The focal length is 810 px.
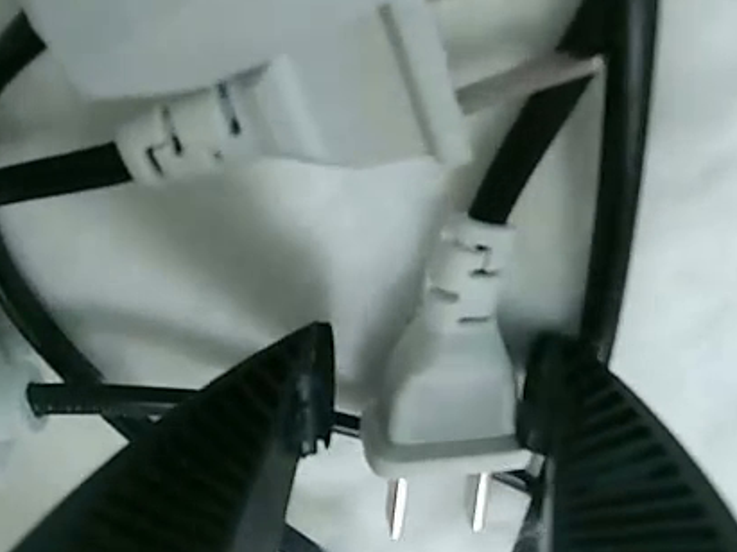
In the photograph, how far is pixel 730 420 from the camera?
119 mm

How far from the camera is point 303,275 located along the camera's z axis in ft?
0.36

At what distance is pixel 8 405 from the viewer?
0.11 meters

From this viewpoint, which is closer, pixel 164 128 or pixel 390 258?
pixel 164 128

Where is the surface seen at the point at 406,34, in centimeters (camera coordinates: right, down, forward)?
(0.3, -2.2, 7.4)

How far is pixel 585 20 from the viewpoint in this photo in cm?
8.4

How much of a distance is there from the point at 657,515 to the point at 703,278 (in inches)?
1.28

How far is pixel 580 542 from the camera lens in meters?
0.09

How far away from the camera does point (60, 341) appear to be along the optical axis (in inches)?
4.61

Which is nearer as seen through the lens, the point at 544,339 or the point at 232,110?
the point at 232,110

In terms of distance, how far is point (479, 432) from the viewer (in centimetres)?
11.4

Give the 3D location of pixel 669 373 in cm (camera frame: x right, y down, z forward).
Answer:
(4.3, 1.4, 11.4)

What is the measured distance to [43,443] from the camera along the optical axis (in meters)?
0.14

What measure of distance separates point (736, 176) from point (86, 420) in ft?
0.34

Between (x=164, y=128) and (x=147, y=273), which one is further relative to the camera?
(x=147, y=273)

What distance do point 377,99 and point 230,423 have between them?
0.154ft

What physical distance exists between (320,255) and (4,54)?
4.4 cm

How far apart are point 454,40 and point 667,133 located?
0.03 m

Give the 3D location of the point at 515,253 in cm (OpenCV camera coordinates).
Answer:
(1.9, -0.3, 10.5)

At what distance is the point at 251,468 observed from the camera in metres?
0.10
